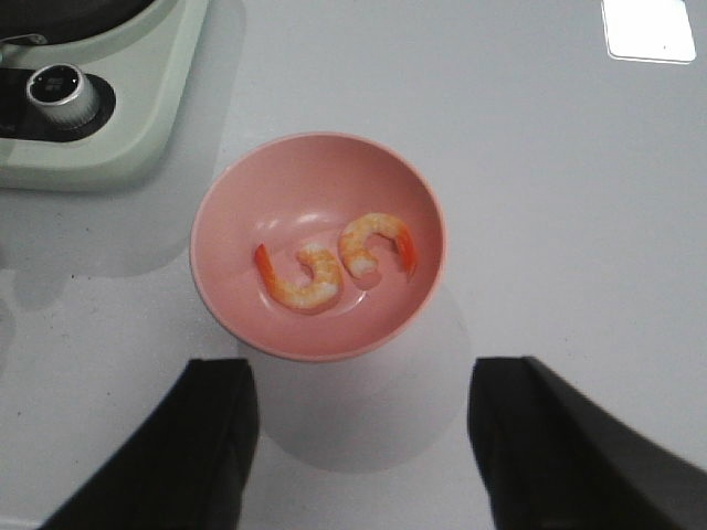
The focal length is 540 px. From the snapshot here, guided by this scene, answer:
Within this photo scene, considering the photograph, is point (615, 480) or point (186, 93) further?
point (186, 93)

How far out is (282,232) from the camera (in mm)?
334

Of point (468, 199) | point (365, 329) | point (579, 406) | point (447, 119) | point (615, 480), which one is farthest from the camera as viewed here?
point (447, 119)

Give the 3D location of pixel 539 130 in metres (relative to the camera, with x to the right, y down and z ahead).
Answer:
(0.133, -0.085, 0.384)

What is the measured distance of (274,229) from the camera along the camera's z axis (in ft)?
1.092

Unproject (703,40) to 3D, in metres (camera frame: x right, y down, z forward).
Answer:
(0.271, -0.163, 0.421)

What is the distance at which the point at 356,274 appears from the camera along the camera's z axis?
1.065 feet

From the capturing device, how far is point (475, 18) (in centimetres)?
43.2

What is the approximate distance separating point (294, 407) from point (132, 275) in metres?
0.131

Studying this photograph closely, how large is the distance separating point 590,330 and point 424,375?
0.102 meters

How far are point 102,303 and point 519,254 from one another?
25.9 cm

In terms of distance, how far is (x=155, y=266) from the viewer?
0.341 m

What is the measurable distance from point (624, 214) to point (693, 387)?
0.366ft

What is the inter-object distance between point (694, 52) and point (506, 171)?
18.8 centimetres

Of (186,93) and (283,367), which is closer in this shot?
(283,367)

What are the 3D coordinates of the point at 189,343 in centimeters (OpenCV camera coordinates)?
(-9.4, 5.4, 32.0)

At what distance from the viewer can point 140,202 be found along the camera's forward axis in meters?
0.360

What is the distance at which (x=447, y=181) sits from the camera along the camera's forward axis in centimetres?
36.6

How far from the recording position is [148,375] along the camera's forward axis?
12.29 inches

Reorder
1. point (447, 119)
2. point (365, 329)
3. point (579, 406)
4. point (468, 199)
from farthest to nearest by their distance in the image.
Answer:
point (447, 119) → point (468, 199) → point (365, 329) → point (579, 406)

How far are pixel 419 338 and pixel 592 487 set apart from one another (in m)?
0.241

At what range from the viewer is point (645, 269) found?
0.339 meters
